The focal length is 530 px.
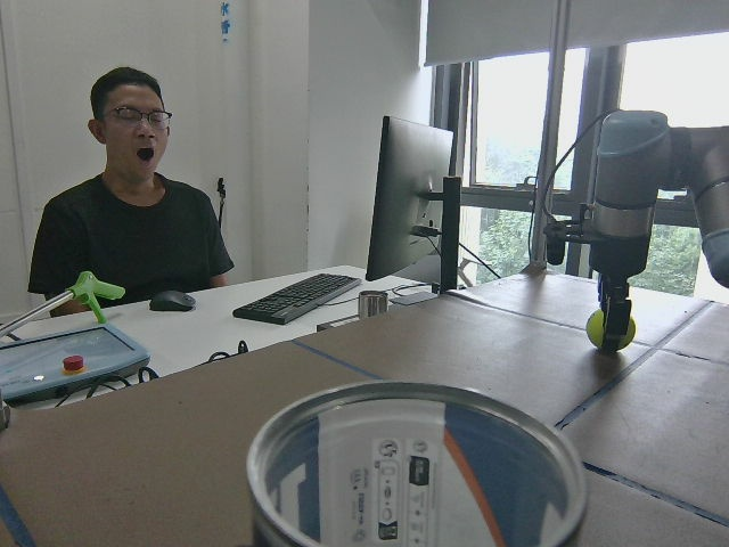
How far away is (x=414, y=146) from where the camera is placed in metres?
1.120

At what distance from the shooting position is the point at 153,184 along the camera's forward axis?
140.1cm

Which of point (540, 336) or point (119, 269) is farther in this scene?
point (119, 269)

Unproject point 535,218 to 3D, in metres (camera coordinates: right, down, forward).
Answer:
(0.422, -0.144, 1.311)

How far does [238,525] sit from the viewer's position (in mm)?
402

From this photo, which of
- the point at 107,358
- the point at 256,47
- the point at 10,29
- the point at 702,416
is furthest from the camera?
the point at 256,47

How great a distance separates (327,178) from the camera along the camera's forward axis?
8.195 ft

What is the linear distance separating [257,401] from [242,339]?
51.5 centimetres

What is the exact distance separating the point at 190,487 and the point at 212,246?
1.188m

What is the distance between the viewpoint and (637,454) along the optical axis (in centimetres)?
51.6

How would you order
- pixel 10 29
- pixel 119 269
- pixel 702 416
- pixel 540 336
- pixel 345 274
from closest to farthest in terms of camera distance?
pixel 702 416 < pixel 540 336 < pixel 119 269 < pixel 345 274 < pixel 10 29

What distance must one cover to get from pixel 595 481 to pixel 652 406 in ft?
0.665

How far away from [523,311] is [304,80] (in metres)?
1.707

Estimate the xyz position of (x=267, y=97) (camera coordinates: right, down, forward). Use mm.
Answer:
(-454, -830, 2457)

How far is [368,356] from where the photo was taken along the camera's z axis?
2.471 ft

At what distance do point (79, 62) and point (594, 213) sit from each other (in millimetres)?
2342

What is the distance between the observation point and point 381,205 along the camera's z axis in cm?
101.7

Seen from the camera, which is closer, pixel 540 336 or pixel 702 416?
pixel 702 416

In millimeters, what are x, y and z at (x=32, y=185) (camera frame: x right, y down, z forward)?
(-1388, -381, 2205)

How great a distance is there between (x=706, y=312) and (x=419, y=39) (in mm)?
2303

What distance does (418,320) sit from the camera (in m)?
0.922

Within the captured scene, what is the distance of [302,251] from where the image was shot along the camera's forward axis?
8.172 ft

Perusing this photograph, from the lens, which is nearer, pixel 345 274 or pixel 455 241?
pixel 455 241
